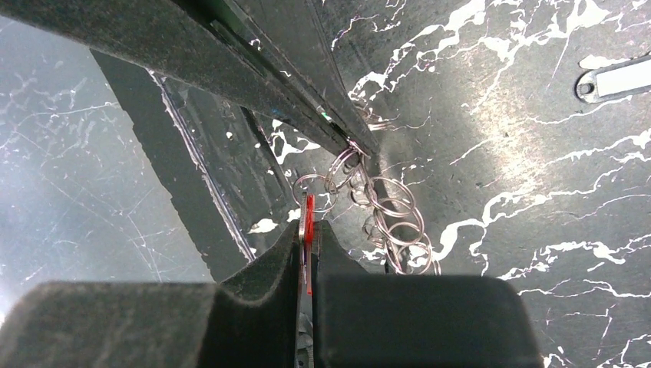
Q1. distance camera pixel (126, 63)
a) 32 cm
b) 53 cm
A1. a) 32 cm

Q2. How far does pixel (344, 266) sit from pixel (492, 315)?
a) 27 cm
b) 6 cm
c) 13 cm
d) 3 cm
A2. b) 6 cm

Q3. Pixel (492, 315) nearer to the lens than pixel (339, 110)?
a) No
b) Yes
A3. b) Yes

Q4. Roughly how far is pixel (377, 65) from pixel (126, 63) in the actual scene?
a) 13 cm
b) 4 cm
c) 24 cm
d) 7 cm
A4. c) 24 cm

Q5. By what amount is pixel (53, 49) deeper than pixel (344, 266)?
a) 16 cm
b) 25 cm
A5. b) 25 cm

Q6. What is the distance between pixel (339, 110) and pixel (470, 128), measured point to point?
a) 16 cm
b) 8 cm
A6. a) 16 cm

